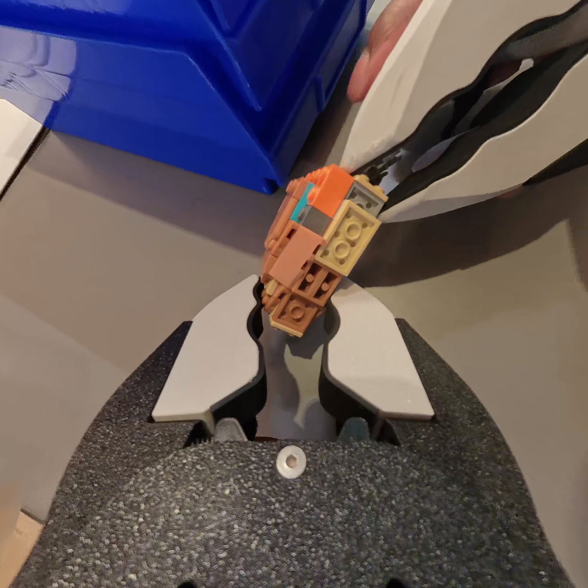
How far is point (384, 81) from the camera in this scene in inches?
3.10

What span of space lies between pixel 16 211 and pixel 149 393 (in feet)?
0.968

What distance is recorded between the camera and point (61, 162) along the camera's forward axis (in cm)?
23.8

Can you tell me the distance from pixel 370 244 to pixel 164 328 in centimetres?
15.4

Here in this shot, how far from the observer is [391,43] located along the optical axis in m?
0.088

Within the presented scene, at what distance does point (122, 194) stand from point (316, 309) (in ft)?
0.698

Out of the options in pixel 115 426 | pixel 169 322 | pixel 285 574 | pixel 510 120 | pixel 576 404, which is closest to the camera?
pixel 285 574

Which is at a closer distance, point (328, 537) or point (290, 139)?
point (328, 537)

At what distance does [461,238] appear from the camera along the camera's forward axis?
0.154 meters

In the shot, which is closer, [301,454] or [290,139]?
[301,454]

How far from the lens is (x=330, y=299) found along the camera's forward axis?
10.4 centimetres

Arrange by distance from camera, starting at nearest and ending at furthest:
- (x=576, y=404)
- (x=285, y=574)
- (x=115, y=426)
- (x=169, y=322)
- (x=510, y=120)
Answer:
(x=285, y=574) → (x=115, y=426) → (x=510, y=120) → (x=576, y=404) → (x=169, y=322)

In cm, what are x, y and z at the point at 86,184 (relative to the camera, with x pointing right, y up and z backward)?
(-18.9, 10.0, -22.5)

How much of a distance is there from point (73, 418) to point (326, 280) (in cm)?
20.1

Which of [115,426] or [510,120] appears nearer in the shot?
[115,426]

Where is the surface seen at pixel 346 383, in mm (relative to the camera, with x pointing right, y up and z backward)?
(15, -25, -70)

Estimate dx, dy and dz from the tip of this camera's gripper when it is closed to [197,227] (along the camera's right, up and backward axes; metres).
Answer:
(-0.074, 0.042, -0.048)

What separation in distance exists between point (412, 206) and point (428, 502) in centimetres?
9.1

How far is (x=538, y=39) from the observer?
0.286 ft

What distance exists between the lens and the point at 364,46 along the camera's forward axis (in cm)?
20.6

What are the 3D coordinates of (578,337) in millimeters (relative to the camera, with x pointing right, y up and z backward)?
(151, -23, -131)

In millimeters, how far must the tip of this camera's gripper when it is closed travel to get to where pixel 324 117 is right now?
143

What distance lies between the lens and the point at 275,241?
0.101 meters

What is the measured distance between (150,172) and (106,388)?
176 mm

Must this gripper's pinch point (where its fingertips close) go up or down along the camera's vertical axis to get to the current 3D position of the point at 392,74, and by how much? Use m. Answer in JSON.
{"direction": "up", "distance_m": 0.059}

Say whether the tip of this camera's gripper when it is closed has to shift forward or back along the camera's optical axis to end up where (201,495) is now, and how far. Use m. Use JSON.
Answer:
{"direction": "back", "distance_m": 0.099}

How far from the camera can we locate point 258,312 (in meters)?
0.102
